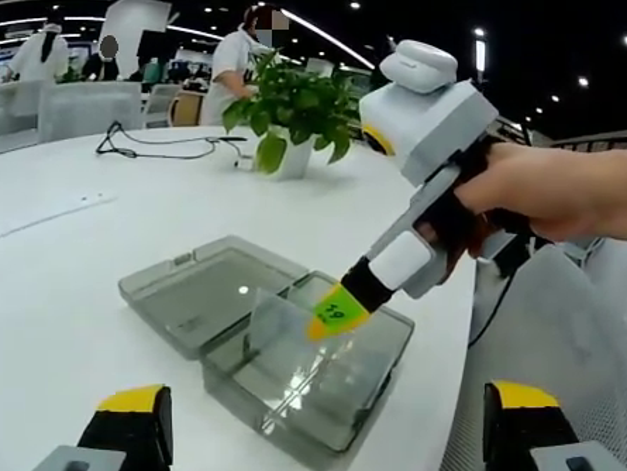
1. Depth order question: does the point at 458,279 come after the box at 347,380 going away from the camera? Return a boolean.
true
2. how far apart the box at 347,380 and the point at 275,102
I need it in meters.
0.593 m
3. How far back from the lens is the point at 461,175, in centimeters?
14.0 cm
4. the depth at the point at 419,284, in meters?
0.156 m
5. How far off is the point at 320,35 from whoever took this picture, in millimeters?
4687 mm
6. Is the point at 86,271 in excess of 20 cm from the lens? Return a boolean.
true
